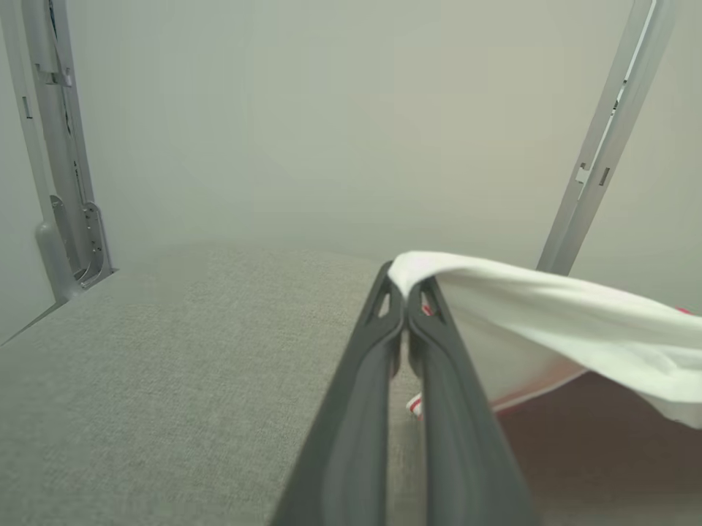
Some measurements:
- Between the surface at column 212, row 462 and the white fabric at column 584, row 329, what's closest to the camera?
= white fabric at column 584, row 329
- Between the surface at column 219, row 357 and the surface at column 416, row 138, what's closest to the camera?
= surface at column 219, row 357
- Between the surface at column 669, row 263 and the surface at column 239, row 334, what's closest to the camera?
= surface at column 239, row 334
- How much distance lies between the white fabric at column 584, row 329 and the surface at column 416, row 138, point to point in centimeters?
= 59.8
